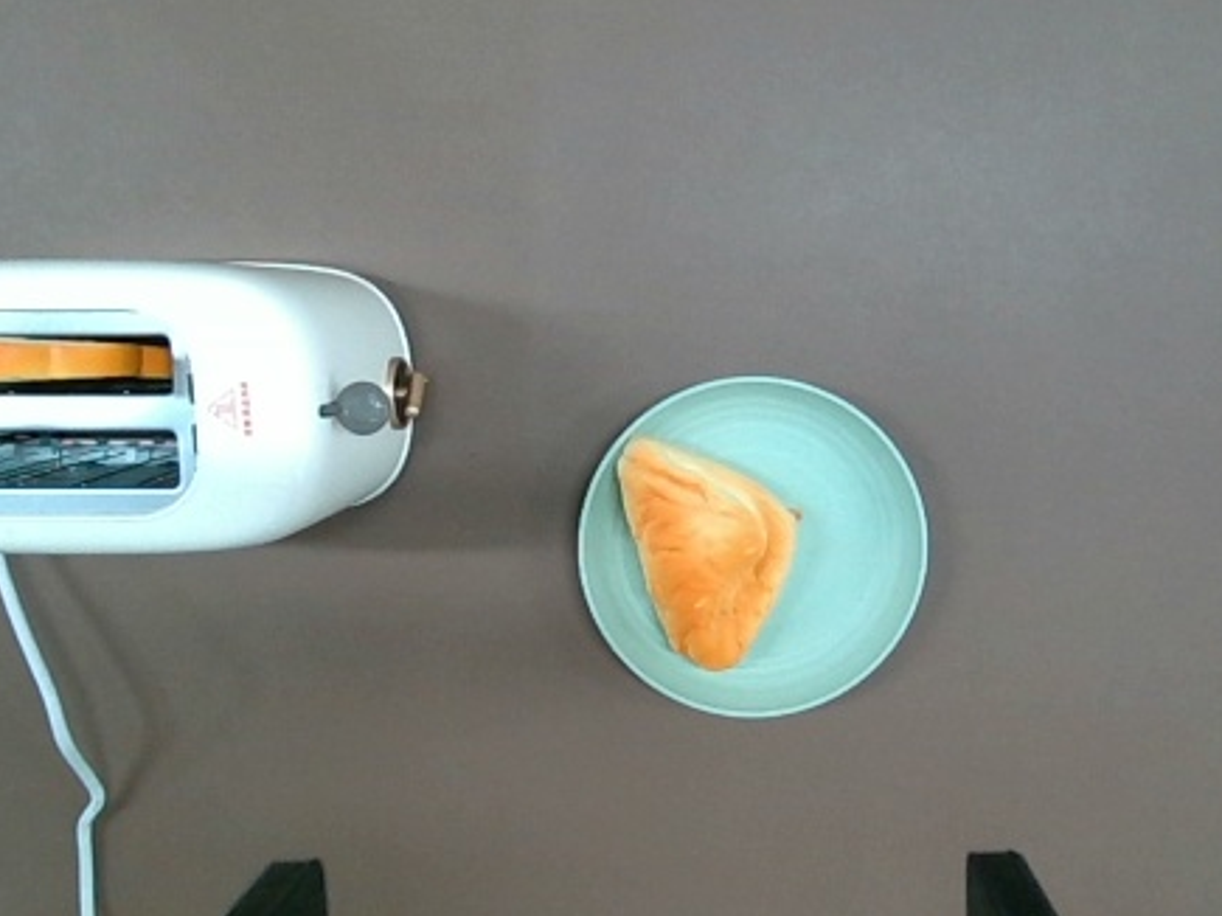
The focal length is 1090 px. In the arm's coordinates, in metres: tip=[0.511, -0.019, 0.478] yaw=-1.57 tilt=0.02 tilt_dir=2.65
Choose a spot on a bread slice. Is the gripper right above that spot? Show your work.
Bread slice: at (717, 540)
Spot straight below the gripper: (722, 445)
Error right in the image ≈ -0.003 m
Error up in the image ≈ -0.048 m
Image right, in the arm's axes = (cos(yaw), sin(yaw)) = (cos(-1.57), sin(-1.57)) = (0.001, -1.000)
Image up, in the arm's axes = (-sin(yaw), cos(yaw)) = (1.000, 0.001)
Move = error right × image right + error up × image up = -0.003 × (0.001, -1.000) + (-0.048) × (1.000, 0.001) = (-0.048, 0.003) m
Goal = tip + move = (0.511, -0.019) + (-0.048, 0.003) = (0.463, -0.016) m
Length of the move = √((-0.048)² + 0.003²) = 0.048 m
Lined up (within 0.02 m)? 0.048 ≥ 0.02, so no
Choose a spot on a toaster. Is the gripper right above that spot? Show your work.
Toaster: at (273, 428)
Spot straight below the gripper: (722, 445)
Error right in the image ≈ -0.192 m
Error up in the image ≈ 0.029 m
Image right, in the arm's axes = (cos(yaw), sin(yaw)) = (cos(-1.57), sin(-1.57)) = (0.001, -1.000)
Image up, in the arm's axes = (-sin(yaw), cos(yaw)) = (1.000, 0.001)
Move = error right × image right + error up × image up = -0.192 × (0.001, -1.000) + 0.029 × (1.000, 0.001) = (0.029, 0.192) m
Goal = tip + move = (0.511, -0.019) + (0.029, 0.192) = (0.540, 0.173) m
Length of the move = √(0.029² + 0.192²) = 0.194 m
Lined up (within 0.02 m)? 0.194 ≥ 0.02, so no
